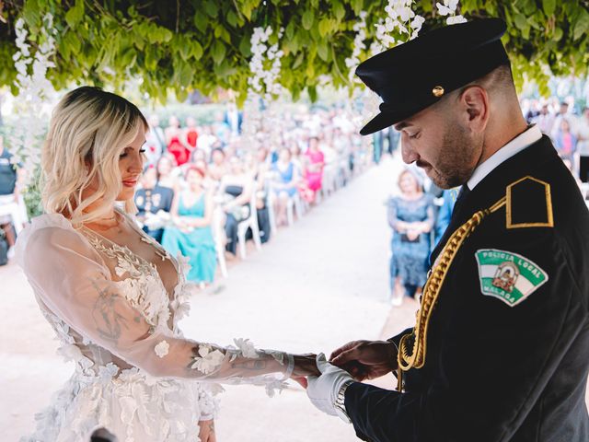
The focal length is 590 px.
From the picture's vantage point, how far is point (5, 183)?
8.50 meters

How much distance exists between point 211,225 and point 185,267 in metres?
5.30

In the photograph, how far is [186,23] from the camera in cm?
294

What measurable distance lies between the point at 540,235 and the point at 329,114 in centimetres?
1965

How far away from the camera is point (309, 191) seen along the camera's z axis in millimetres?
11891

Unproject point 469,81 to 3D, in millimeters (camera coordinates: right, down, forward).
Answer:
(405, -322, 1366)

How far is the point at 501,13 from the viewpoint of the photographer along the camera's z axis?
302cm

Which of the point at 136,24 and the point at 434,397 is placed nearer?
the point at 434,397

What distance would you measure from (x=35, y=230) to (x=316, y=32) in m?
1.67

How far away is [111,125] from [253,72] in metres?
1.75

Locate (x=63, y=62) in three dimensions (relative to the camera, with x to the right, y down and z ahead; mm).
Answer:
(-1528, -1048, 3902)

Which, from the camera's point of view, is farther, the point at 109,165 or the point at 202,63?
the point at 202,63

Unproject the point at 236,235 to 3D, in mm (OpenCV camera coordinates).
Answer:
(-884, 216, 8938)

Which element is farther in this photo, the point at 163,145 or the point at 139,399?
the point at 163,145

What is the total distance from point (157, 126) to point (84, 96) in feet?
35.9

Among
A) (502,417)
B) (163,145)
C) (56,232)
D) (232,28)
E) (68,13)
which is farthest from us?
(163,145)

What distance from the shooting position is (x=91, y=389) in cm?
201

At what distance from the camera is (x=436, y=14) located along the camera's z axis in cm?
287

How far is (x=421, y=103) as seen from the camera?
1.41 meters

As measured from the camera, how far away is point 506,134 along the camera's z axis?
140 centimetres

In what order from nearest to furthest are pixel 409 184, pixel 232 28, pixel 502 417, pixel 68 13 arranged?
pixel 502 417
pixel 68 13
pixel 232 28
pixel 409 184

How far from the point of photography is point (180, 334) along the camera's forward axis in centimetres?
227

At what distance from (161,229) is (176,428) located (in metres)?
5.50
